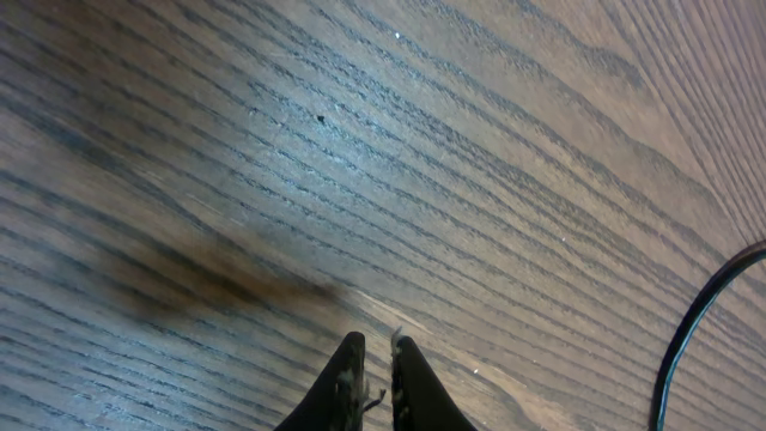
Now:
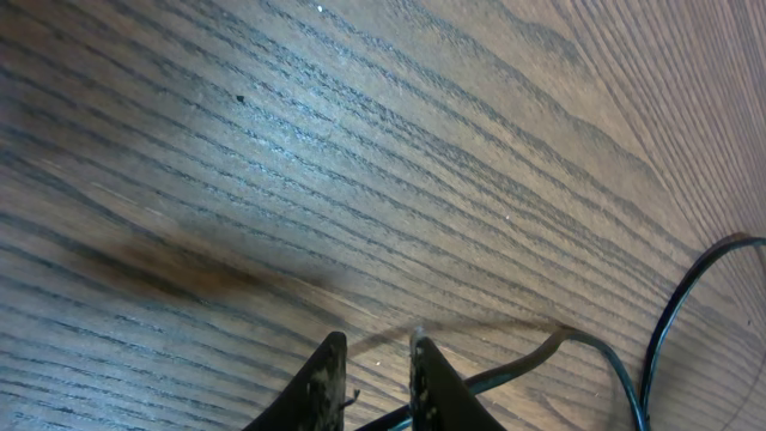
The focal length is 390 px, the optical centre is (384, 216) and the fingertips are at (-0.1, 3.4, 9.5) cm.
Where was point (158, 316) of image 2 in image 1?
[233, 321]
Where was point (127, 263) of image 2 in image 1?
[210, 270]
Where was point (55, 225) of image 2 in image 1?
[153, 232]
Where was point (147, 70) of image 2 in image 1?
[242, 91]
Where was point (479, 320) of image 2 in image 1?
[531, 342]
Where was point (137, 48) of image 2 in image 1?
[234, 71]
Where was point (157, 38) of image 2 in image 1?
[252, 63]
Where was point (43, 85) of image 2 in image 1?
[155, 105]
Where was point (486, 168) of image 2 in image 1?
[545, 190]
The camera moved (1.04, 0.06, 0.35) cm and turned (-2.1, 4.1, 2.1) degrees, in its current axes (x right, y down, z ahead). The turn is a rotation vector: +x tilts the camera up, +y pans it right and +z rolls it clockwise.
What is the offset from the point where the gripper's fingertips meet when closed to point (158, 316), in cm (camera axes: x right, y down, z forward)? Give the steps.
Same point in image 1: (233, 321)
Lens distortion: small
With the camera's turn undone = (233, 321) rotated by (2.1, -4.1, -2.1) degrees = (205, 315)
Disparity in x = 205 - 158 = 47 px
Pixels from centre = 205 - 384 = -179 px
Depth = (focal length * move right - pixels from centre * move ahead) / disparity = (390 * 1.04 - (-179) * 0.35) / 47 = (405.6 - (-62.65)) / 47 = 468.25 / 47 = 10.0 cm
Right of the camera = (x - centre x) * depth / focal length = (158 - 384) * 10.0 / 390 = -5.8 cm
Down from the camera = (y - centre y) * depth / focal length = (316 - 216) * 10.0 / 390 = 2.6 cm
From the fingertips = (right, down, depth) - fingertips = (-5.8, 2.6, 10.0) - (-0.1, 3.4, 9.5) = (-5.7, -0.8, 0.5) cm
Would the fingertips close on that exact spot? no
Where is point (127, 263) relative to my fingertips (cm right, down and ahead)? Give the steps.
Same point in image 1: (210, 270)
Lens distortion: small
With the camera's turn undone = (210, 270) rotated by (2.1, -4.1, -2.1) degrees = (178, 264)
Disparity in x = 178 - 127 = 51 px
Pixels from centre = 178 - 384 = -206 px
Depth = (focal length * move right - pixels from centre * move ahead) / disparity = (390 * 1.04 - (-206) * 0.35) / 51 = (405.6 - (-72.1)) / 51 = 477.7 / 51 = 9.4 cm
Right of the camera = (x - centre x) * depth / focal length = (127 - 384) * 9.4 / 390 = -6.2 cm
Down from the camera = (y - centre y) * depth / focal length = (263 - 216) * 9.4 / 390 = 1.1 cm
From the fingertips = (right, down, depth) - fingertips = (-6.2, 1.1, 9.4) - (-0.1, 3.4, 9.5) = (-6.1, -2.3, -0.1) cm
Would the fingertips close on that exact spot? no
